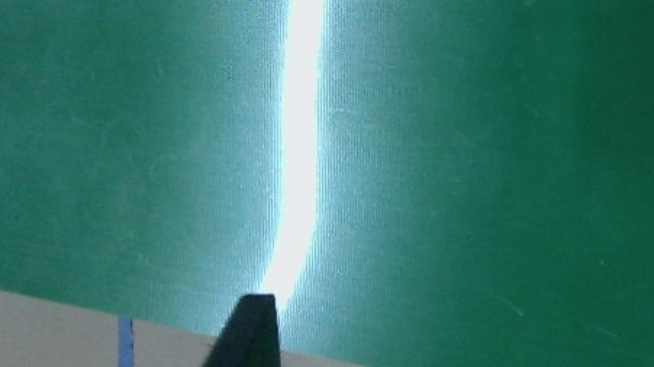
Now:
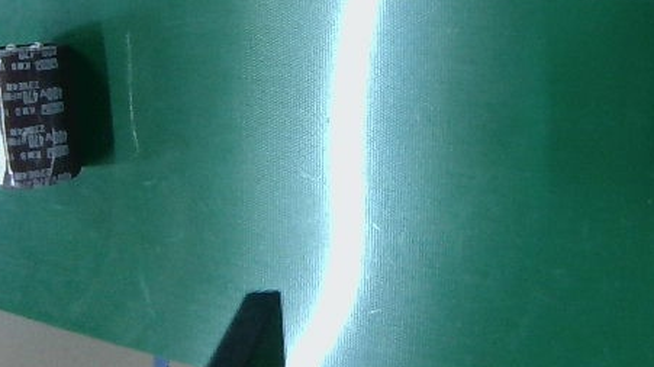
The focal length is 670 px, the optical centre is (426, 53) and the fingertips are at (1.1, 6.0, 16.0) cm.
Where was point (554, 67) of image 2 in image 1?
[489, 43]
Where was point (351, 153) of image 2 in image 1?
[304, 127]
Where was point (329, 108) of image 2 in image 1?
[283, 85]
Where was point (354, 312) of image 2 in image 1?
[315, 279]
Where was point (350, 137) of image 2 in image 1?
[302, 112]
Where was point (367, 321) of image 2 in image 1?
[326, 286]
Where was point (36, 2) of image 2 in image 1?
out of view
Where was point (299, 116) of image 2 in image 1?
[254, 93]
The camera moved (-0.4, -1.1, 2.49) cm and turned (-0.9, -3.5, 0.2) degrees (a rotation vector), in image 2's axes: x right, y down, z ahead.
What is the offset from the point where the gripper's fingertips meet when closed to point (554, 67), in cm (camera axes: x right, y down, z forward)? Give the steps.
Same point in image 1: (489, 43)
Lens distortion: small
With the camera's turn undone = (489, 43) rotated by (0.9, 3.5, -0.2) degrees = (531, 32)
Parallax in y = 32 - 67 = -35 px
Pixels from centre = 32 - 53 = -21 px
Depth = (focal length · move down - pixels from centre · move ahead) / parallax = (670 · (-1.1) - (-21) · 2.49) / (-35) = (-737 - (-52.29)) / (-35) = -684.71 / (-35) = 19.6 cm
Right of the camera = (x - centre x) · depth / focal length = (554 - 426) · 19.6 / 670 = 3.7 cm
Down from the camera = (y - centre y) · depth / focal length = (67 - 53) · 19.6 / 670 = 0.4 cm
From the fingertips = (right, down, depth) - fingertips = (3.7, 0.4, 19.6) - (1.1, 6.0, 16.0) = (2.6, -5.6, 3.6) cm
Between the fingers? no
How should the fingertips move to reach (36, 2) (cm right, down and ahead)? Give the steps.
Same point in image 1: out of view, so can't triangulate
Depth by eye ≈ 26.8 cm
Right of the camera = (x - centre x) · depth / focal length = (36 - 426) · 26.8 / 670 = -15.6 cm
Down from the camera = (y - centre y) · depth / focal length = (2 - 53) · 26.8 / 670 = -2.0 cm
From the fingertips = (right, down, depth) - fingertips = (-15.6, -2.0, 26.8) - (1.1, 6.0, 16.0) = (-16.7, -8.0, 10.8) cm
Between the fingers? no
